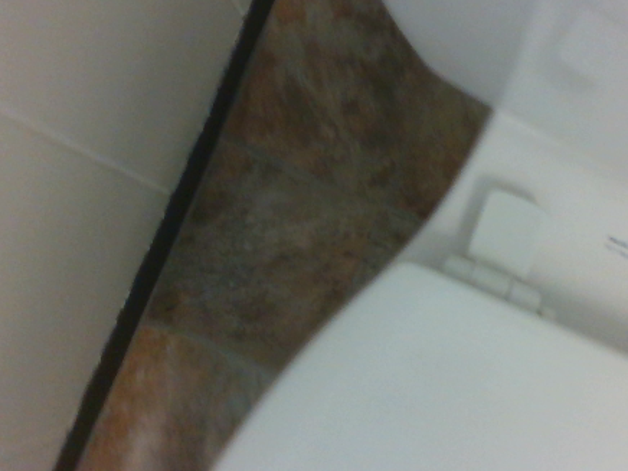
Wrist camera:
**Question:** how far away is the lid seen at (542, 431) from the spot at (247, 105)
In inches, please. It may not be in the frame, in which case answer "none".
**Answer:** 23.7 inches

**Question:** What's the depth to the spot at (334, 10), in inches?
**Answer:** 37.5 inches

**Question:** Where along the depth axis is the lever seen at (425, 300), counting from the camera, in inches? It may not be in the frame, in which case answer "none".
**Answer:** none

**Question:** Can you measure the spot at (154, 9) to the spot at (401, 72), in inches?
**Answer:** 13.8 inches

